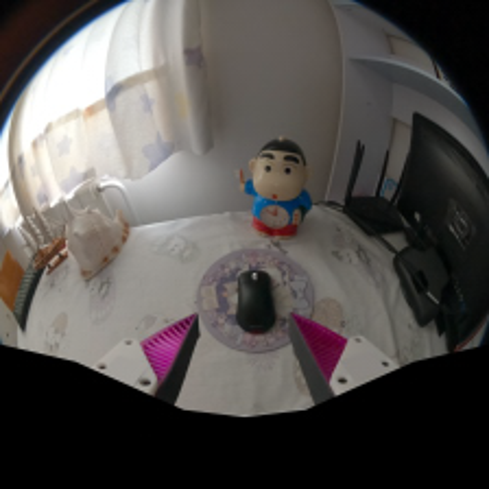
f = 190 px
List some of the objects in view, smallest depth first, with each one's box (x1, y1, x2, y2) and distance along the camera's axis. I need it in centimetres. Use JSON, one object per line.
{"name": "black computer mouse", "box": [236, 271, 275, 334], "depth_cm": 31.4}
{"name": "cartoon boy figurine", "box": [240, 138, 312, 238], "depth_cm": 34.6}
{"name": "round purple mouse pad", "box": [196, 249, 314, 354], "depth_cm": 35.9}

